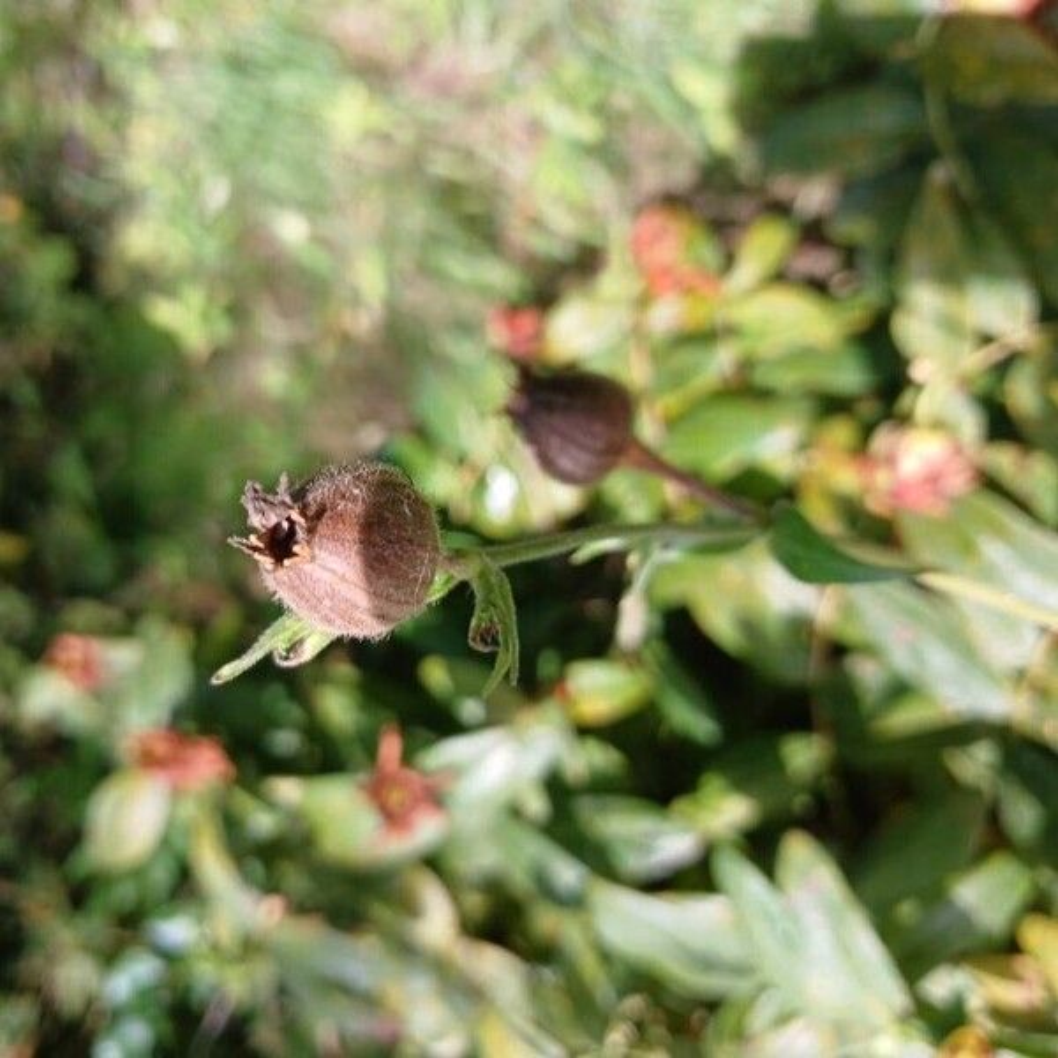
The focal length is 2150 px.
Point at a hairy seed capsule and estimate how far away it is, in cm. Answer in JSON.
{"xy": [344, 547], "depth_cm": 19.2}
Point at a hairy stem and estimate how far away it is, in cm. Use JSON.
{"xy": [596, 536], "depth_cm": 21.3}
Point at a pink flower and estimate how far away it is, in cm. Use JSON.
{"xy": [916, 471], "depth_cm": 28.2}
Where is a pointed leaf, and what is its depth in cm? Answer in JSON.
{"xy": [820, 554], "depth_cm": 22.1}
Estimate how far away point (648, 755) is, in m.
0.301
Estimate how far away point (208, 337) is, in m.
0.363
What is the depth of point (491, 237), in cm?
35.5
